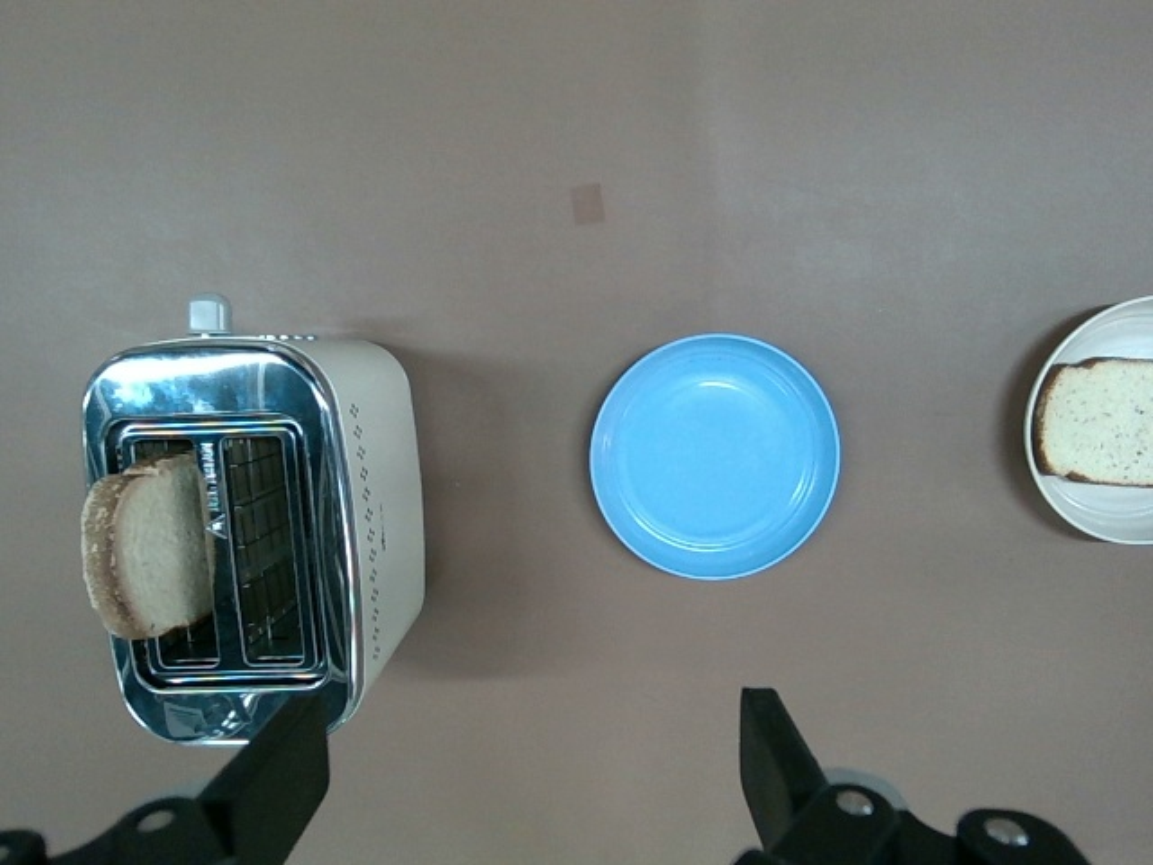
Q: If this photo were cut into a left photo and a right photo, which one, right or left, would the toaster mostly be missing from?
A: right
Q: If the centre marker had to be moved to sit on the toaster, should the marker go left or right?
A: left
